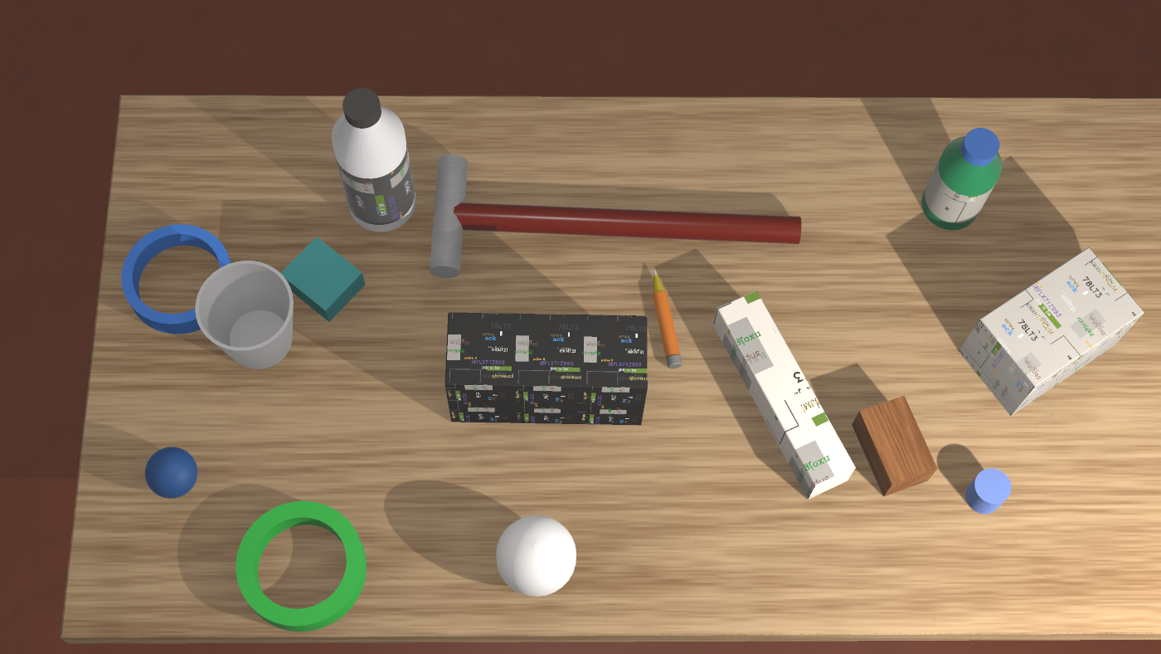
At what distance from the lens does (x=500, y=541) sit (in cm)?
131.2

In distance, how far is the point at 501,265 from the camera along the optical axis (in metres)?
1.45

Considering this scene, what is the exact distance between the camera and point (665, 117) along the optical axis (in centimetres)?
151.0

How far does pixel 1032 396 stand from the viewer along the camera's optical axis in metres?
1.38

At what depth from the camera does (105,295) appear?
4.703ft

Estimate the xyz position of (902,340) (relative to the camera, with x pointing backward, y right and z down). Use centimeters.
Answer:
(-143.2, 28.4, 1.2)

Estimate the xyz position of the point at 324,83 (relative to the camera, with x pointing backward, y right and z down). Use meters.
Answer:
(-2.222, -0.351, -0.333)

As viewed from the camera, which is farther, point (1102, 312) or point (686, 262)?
point (686, 262)

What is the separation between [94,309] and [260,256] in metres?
0.73

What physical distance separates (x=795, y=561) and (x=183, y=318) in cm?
56.3

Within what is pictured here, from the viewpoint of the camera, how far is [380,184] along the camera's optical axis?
137.5 cm

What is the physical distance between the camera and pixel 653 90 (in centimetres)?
222.8

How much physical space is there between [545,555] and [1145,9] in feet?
4.74

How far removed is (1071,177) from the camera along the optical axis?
1.49 meters

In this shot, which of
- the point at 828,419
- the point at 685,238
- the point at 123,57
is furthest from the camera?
the point at 123,57

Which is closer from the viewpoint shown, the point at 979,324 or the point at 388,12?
the point at 979,324

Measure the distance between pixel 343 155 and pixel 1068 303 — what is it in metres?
0.62
